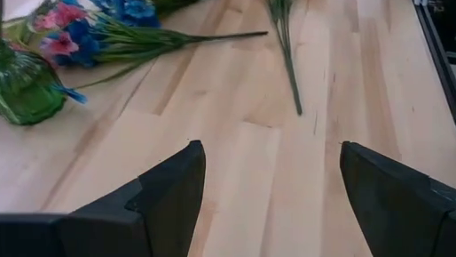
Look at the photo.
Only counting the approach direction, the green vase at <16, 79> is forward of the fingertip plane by 17 centimetres.
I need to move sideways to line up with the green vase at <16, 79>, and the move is 24 centimetres to the left.
